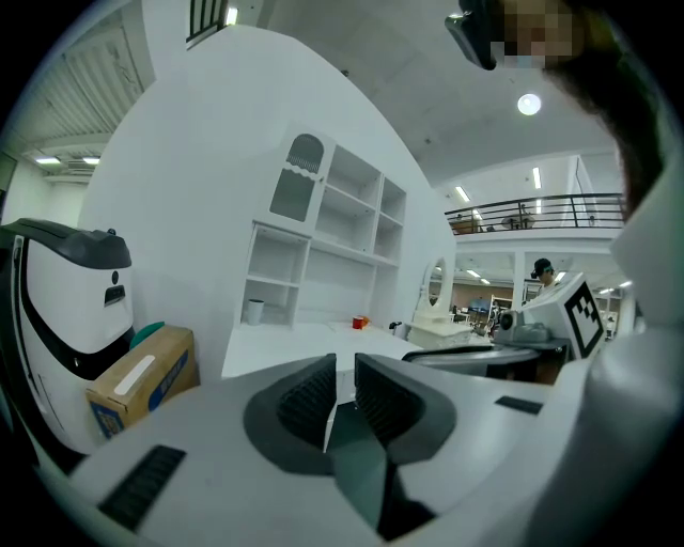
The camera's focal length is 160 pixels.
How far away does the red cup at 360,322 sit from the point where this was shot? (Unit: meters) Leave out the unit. 1.081
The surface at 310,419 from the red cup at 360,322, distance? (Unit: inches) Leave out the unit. 41.3
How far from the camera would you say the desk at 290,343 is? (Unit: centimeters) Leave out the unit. 65.7
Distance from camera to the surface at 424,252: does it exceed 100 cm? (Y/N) Y
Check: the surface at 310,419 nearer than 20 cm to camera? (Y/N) Y
